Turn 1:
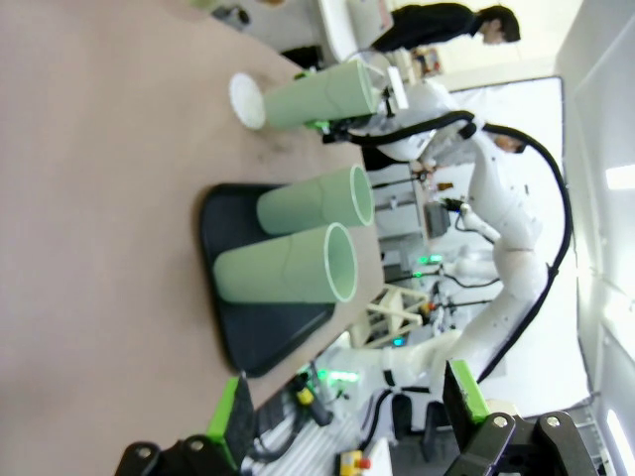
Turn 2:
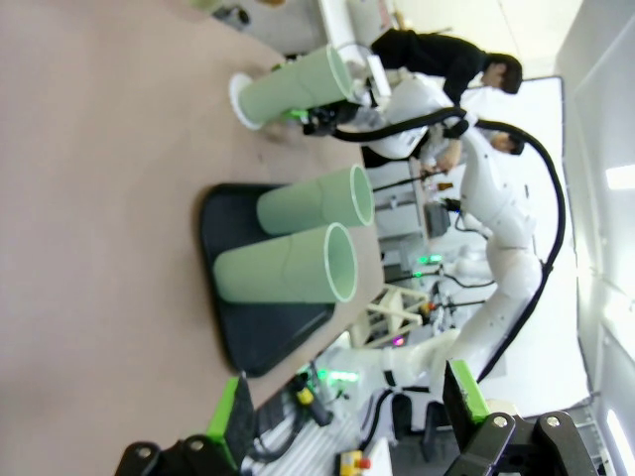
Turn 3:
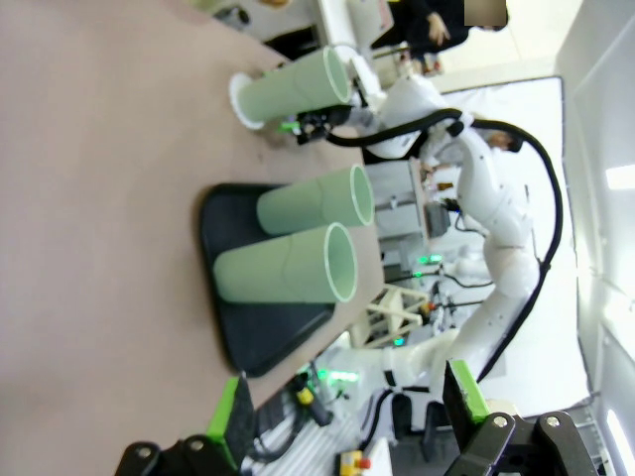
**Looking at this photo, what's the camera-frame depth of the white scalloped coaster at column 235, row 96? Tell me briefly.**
52 centimeters, roughly.

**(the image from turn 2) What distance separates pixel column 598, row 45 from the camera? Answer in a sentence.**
Pixel column 598, row 45 sits about 240 centimeters away.

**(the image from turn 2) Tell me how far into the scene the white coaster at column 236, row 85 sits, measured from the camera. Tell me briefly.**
Looks like 53 centimeters.

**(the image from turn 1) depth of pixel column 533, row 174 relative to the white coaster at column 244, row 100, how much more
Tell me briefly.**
Roughly 252 centimeters farther from the camera.

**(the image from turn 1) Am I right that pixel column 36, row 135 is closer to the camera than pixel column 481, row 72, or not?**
Yes

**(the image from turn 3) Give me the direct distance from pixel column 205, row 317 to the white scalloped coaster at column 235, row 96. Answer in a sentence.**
They're about 34 centimeters apart.

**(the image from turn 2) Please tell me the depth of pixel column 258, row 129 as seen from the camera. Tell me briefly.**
Close to 57 centimeters.

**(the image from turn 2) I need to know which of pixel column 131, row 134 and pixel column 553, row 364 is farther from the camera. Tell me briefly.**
Looks like pixel column 553, row 364.

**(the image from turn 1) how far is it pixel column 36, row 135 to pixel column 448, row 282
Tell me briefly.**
Straight line: 294 centimeters.

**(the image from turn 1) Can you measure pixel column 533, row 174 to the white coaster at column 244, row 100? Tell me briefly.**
Approximately 339 centimeters.

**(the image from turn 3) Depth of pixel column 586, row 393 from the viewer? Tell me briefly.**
Maybe 293 centimeters.

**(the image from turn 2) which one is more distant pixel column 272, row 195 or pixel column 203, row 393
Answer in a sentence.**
Pixel column 272, row 195 is further away.

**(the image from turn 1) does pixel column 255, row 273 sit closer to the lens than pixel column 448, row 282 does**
Yes

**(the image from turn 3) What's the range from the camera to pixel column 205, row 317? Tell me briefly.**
Roughly 41 centimeters from the viewpoint.

